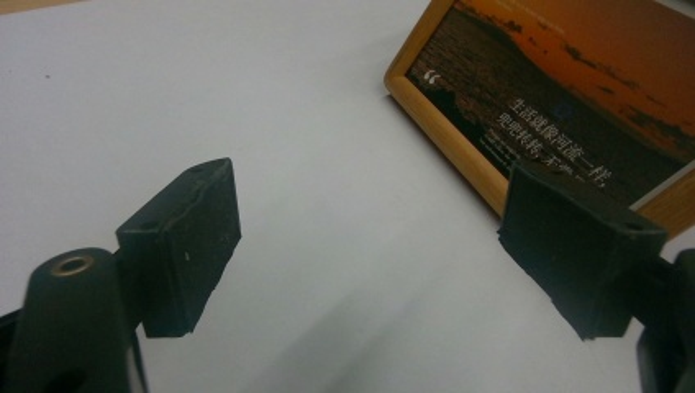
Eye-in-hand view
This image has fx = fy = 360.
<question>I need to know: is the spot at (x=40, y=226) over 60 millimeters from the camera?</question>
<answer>Yes</answer>
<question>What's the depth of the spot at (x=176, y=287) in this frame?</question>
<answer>I'd say 71 millimeters.</answer>
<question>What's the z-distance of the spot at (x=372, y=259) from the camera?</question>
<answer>About 160 millimeters.</answer>
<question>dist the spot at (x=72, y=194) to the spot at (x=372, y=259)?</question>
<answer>My estimate is 140 millimeters.</answer>
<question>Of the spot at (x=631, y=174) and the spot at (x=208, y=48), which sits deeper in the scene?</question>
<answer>The spot at (x=208, y=48) sits farther back.</answer>
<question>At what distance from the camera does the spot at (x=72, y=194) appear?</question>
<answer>It's 161 millimeters away.</answer>
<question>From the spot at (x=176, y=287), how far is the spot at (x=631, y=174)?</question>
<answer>Roughly 178 millimeters in a straight line.</answer>
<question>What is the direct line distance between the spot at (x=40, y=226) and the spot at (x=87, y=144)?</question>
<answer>I'd say 53 millimeters.</answer>
